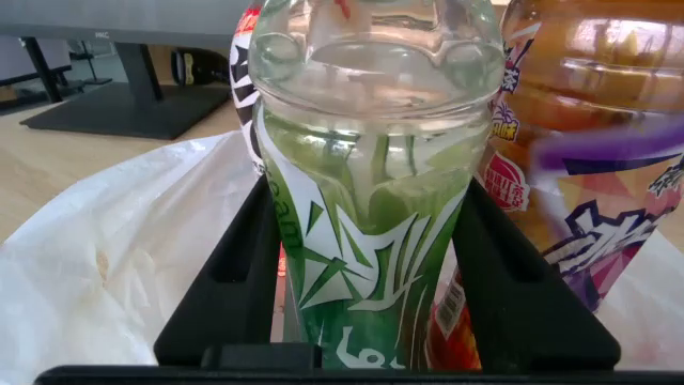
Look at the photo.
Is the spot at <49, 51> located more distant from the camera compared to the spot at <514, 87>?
Yes
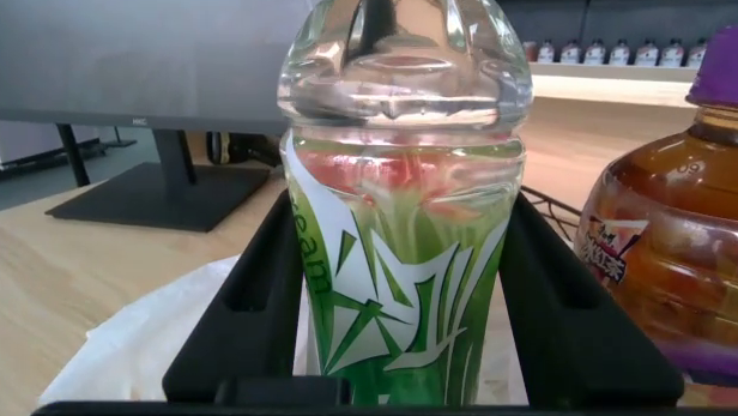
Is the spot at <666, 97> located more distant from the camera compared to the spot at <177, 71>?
No
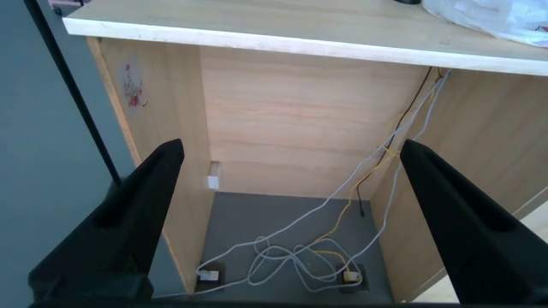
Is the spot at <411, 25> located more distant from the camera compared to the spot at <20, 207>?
No
